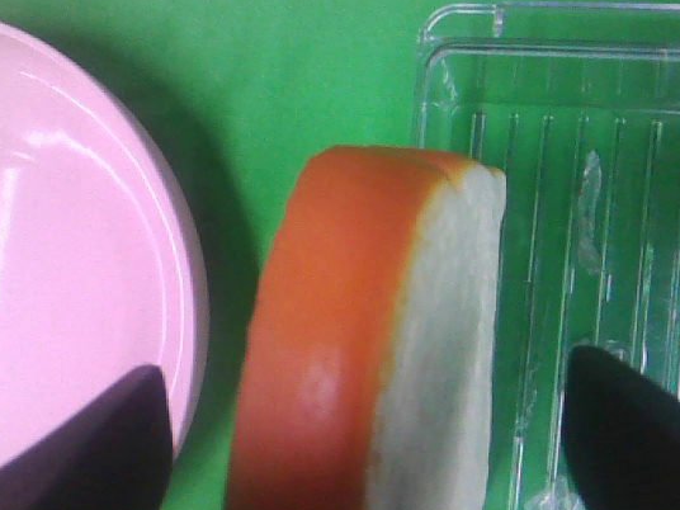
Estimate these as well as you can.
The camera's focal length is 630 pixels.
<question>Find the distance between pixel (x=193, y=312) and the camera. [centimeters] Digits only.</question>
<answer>19.9</answer>
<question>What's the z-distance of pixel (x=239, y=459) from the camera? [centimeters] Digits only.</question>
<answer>8.3</answer>
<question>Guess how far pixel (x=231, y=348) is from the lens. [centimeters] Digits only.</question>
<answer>22.6</answer>
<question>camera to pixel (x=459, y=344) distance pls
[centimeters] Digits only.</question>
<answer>11.3</answer>
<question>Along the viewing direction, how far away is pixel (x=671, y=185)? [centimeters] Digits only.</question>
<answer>19.4</answer>
